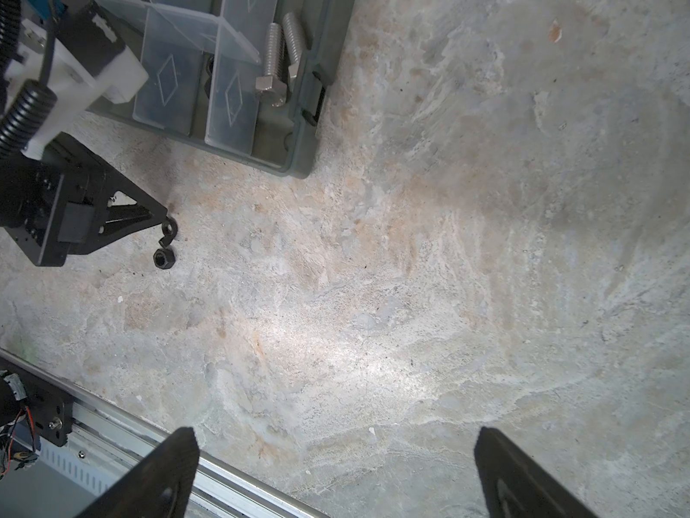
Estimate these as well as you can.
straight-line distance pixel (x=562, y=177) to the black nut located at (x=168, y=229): 341 mm
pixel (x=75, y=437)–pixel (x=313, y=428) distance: 345 mm
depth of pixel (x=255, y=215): 267 mm
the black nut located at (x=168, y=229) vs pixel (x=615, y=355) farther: The black nut located at (x=168, y=229)
